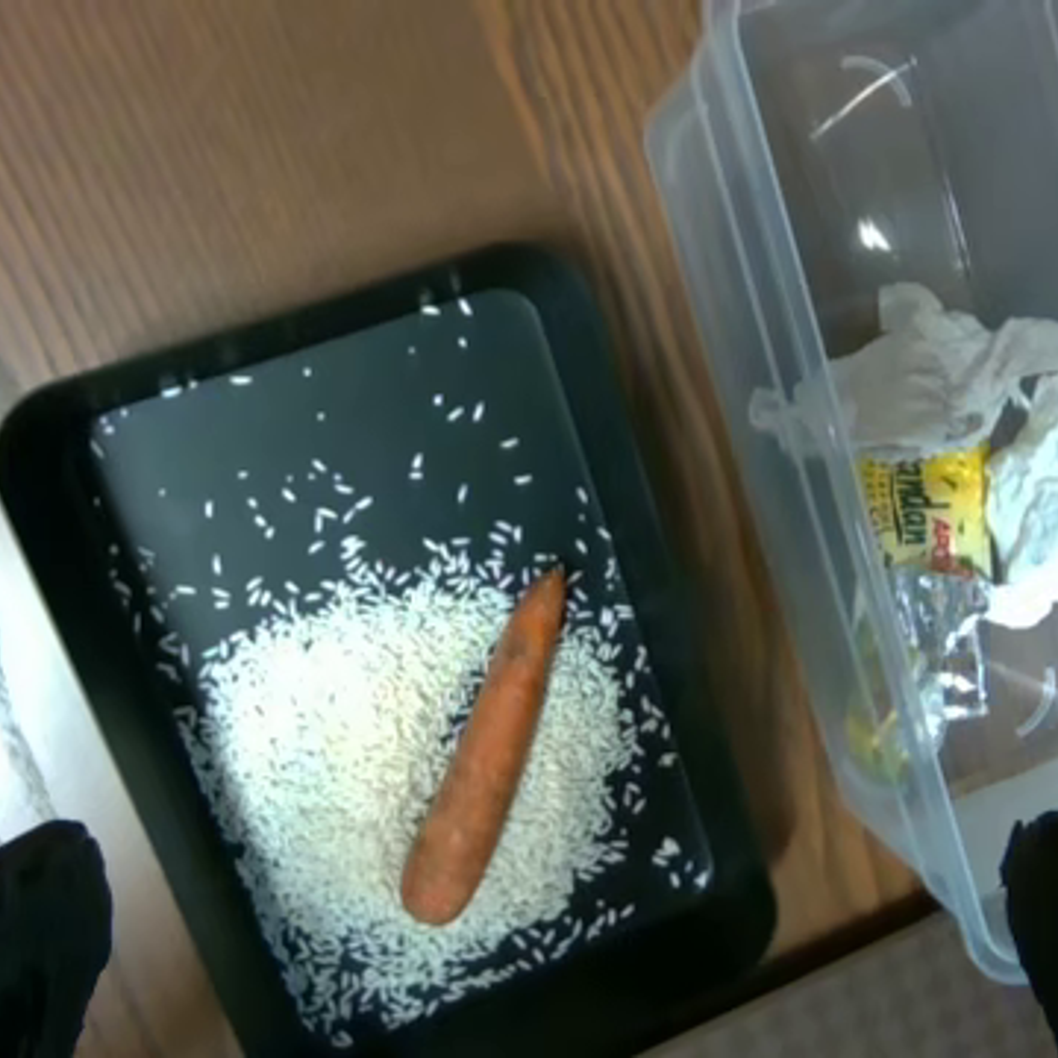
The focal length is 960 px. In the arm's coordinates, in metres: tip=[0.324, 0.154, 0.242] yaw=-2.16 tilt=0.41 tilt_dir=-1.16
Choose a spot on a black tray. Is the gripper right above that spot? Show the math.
Black tray: at (186, 427)
Spot straight below the gripper: (385, 546)
Offset right in the image ≈ -0.065 m
Offset up in the image ≈ 0.042 m
Image right, in the arm's axes = (cos(yaw), sin(yaw)) = (cos(-2.16), sin(-2.16)) = (-0.556, -0.831)
Image up, in the arm's axes = (-sin(yaw), cos(yaw)) = (0.831, -0.556)
Move = offset right · image right + offset up · image up = -0.065 · (-0.556, -0.831) + 0.042 · (0.831, -0.556) = (0.071, 0.031) m
Goal = tip + move = (0.324, 0.154) + (0.071, 0.031) = (0.395, 0.185) m
Distance to move = √(0.071² + 0.031²) = 0.077 m
Lined up (within 0.02 m)? 0.077 ≥ 0.02, so no
